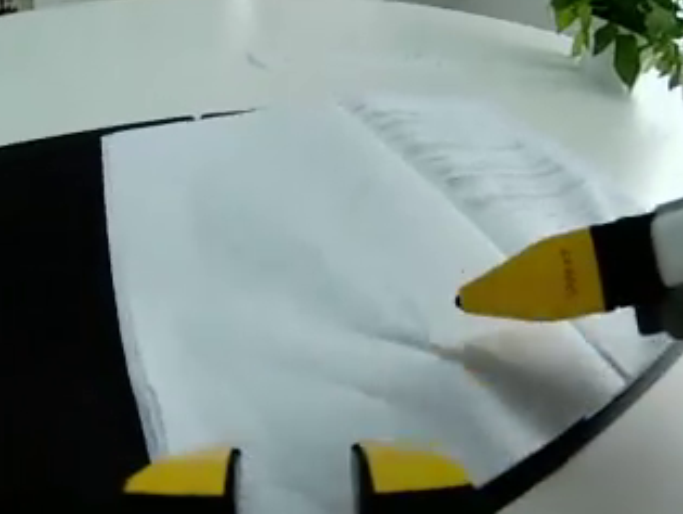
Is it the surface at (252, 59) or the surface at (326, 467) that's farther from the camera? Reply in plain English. The surface at (252, 59) is more distant.
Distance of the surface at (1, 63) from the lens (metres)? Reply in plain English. 0.41 m or so.
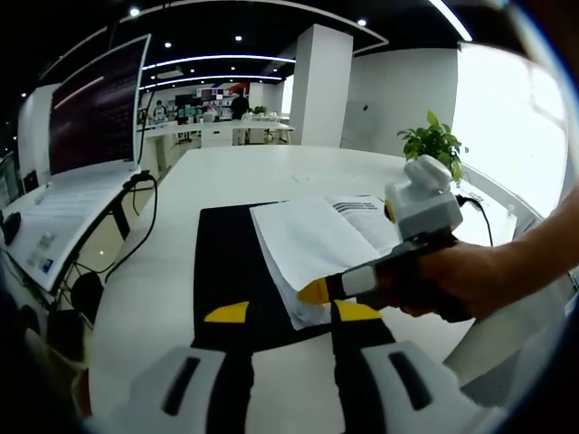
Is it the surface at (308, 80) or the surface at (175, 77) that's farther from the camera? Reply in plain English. The surface at (175, 77) is more distant.
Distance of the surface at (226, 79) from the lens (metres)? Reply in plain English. 5.26 m or so.
